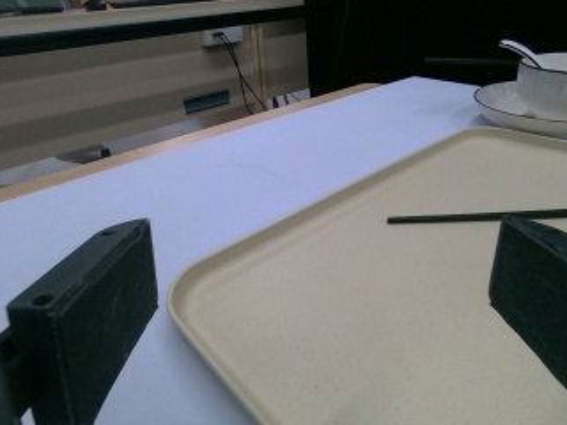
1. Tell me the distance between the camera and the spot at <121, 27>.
106.2 centimetres
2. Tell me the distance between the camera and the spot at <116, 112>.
134.8 centimetres
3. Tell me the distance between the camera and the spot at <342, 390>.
16.7 centimetres
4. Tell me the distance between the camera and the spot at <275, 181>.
35.4 centimetres
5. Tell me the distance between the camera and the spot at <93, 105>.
129.2 centimetres
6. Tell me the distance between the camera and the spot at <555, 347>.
7.7 centimetres
